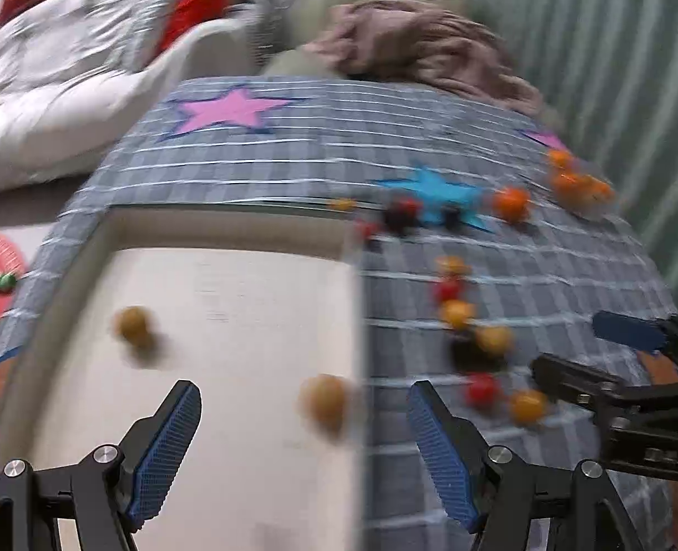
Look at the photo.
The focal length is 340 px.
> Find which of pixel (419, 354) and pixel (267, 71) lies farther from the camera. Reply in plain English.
Of pixel (419, 354) and pixel (267, 71), the one with the larger depth is pixel (267, 71).
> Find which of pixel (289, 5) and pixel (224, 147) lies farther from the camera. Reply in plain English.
Of pixel (289, 5) and pixel (224, 147), the one with the larger depth is pixel (289, 5).
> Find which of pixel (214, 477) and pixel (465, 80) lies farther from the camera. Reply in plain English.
Of pixel (214, 477) and pixel (465, 80), the one with the larger depth is pixel (465, 80).
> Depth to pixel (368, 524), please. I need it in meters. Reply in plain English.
Pixel (368, 524) lies at roughly 0.144 m from the camera.
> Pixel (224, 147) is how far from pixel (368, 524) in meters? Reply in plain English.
A straight line from pixel (368, 524) to pixel (224, 147) would be 0.390 m long.
